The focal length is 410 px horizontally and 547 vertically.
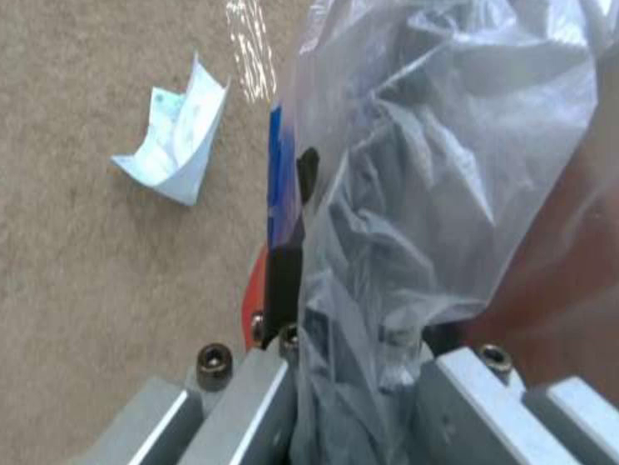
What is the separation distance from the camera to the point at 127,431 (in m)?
0.072

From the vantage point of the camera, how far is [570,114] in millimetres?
89

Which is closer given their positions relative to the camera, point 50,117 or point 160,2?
point 50,117

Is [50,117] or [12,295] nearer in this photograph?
[12,295]

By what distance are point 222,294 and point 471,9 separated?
329 mm

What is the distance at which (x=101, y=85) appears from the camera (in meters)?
0.393

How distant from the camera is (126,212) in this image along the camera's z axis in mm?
373

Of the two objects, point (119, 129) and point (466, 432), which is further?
point (119, 129)

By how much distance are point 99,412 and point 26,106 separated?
0.227m

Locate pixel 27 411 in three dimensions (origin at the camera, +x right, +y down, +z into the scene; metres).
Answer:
(-0.232, 0.110, 0.316)

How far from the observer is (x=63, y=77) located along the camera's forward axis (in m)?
0.385

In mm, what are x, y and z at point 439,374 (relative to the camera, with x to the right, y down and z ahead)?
(27, 22, 86)

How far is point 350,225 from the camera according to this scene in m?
0.084

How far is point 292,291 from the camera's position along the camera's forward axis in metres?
0.112

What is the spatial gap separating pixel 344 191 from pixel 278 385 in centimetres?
3.3

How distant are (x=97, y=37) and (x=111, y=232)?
158 mm

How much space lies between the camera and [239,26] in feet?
1.482

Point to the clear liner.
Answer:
(419, 189)
